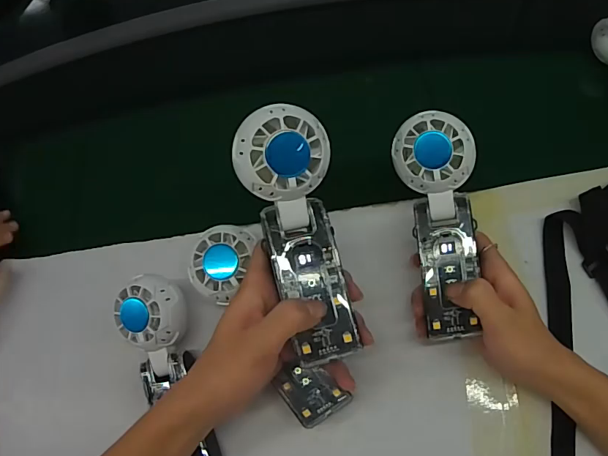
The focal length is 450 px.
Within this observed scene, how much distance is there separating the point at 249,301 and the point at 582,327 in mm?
279

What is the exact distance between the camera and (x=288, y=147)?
0.877 ft

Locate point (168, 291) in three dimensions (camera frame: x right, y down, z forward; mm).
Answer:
(-106, 50, 339)

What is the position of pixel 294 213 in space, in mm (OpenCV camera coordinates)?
(-7, -9, 295)

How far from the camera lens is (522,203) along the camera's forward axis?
37.9 centimetres

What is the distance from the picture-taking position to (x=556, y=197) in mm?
369

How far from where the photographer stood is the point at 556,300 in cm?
34.2

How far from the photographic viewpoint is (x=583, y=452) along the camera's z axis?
0.947ft

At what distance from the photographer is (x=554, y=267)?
35.3cm

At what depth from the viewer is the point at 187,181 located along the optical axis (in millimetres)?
648

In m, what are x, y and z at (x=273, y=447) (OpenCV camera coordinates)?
(-0.027, 0.174, 0.328)

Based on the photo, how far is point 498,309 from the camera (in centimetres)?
27.5

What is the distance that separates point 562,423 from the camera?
30.2 cm

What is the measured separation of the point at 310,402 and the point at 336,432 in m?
0.038
